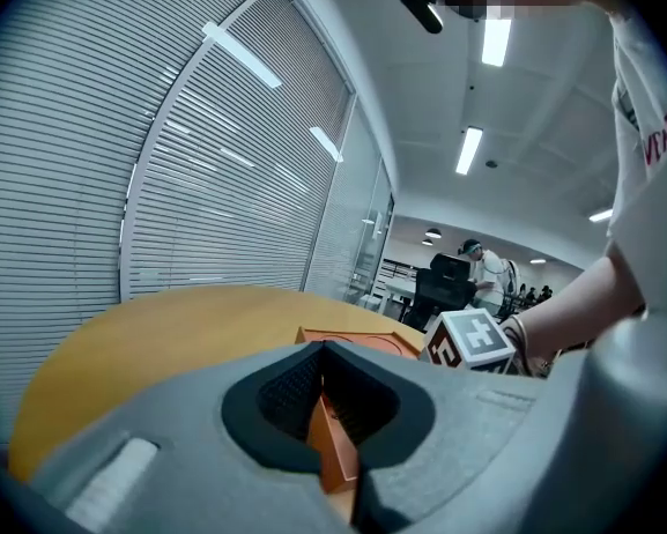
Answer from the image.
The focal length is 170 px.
What's the camera depth reading for pixel (437, 208) in cm?
Pixel (437, 208) sits about 378 cm away.

Is the camera closer to pixel (376, 182) than to pixel (175, 276)? Reply YES or NO.
NO.

How far away from the viewer does pixel (471, 185) sit in cm?
I'd say 335 cm.

